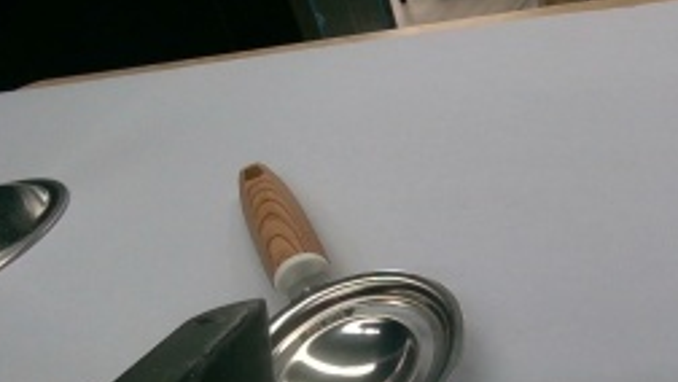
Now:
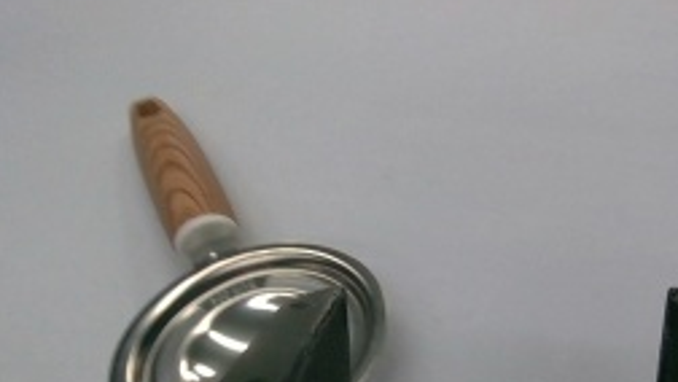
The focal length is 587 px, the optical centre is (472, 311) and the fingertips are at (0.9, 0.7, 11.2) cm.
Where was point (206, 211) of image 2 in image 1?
[299, 251]
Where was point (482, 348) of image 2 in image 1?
[562, 359]
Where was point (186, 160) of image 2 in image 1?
[283, 209]
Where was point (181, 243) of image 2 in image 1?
[279, 282]
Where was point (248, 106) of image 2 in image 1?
[340, 160]
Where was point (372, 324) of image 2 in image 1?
[451, 339]
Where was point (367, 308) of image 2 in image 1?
[446, 325]
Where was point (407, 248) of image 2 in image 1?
[486, 269]
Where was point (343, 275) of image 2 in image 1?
[425, 297]
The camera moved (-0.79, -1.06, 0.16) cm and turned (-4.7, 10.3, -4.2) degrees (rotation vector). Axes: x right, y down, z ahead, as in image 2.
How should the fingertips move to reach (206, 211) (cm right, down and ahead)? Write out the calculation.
Match in image 1: (299, 251)
Lens distortion: small
Corrected for the turn = (299, 251) rotated by (4.7, -10.3, 4.2) degrees = (181, 178)
Disparity in y = 178 - 211 = -33 px
Pixels from centre = 178 - 311 = -133 px
Depth = (focal length * move down - pixels from centre * move ahead) / disparity = (587 * (-1.06) - (-133) * 0.16) / (-33) = (-622.22 - (-21.28)) / (-33) = -600.94 / (-33) = 18.2 cm
Right of the camera = (x - centre x) * depth / focal length = (206 - 472) * 18.2 / 587 = -8.2 cm
Down from the camera = (y - centre y) * depth / focal length = (211 - 311) * 18.2 / 587 = -3.1 cm
Offset = (right, down, depth) - fingertips = (-8.2, -3.1, 18.2) - (0.9, 0.7, 11.2) = (-9.1, -3.8, 7.0) cm
Between the fingers? no
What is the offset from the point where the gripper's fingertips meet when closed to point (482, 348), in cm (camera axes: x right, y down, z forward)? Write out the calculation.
Match in image 1: (562, 359)
Lens distortion: small
Corrected for the turn = (562, 359) rotated by (4.7, -10.3, 4.2) degrees = (454, 313)
Disparity in y = 313 - 348 = -35 px
Pixels from centre = 313 - 311 = 2 px
Depth = (focal length * move down - pixels from centre * move ahead) / disparity = (587 * (-1.06) - 2 * 0.16) / (-35) = (-622.22 - 0.32) / (-35) = -622.54 / (-35) = 17.8 cm
Right of the camera = (x - centre x) * depth / focal length = (482 - 472) * 17.8 / 587 = 0.3 cm
Down from the camera = (y - centre y) * depth / focal length = (348 - 311) * 17.8 / 587 = 1.1 cm
Offset = (right, down, depth) - fingertips = (0.3, 1.1, 17.8) - (0.9, 0.7, 11.2) = (-0.6, 0.4, 6.6) cm
Between the fingers? no
